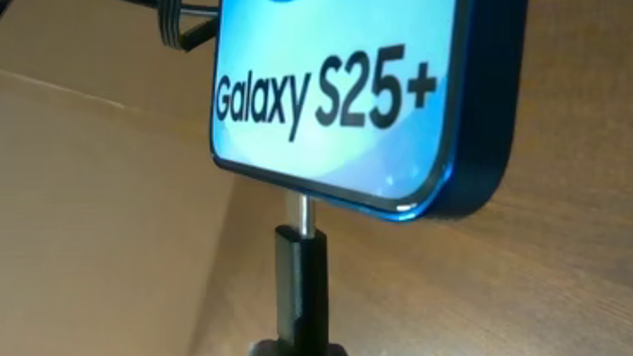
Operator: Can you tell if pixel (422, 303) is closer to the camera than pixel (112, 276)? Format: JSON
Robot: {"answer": true}
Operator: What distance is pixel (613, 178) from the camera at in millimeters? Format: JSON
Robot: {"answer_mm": 319}
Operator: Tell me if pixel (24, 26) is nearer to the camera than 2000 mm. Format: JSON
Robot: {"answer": true}
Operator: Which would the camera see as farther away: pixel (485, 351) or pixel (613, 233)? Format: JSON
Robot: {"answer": "pixel (485, 351)"}
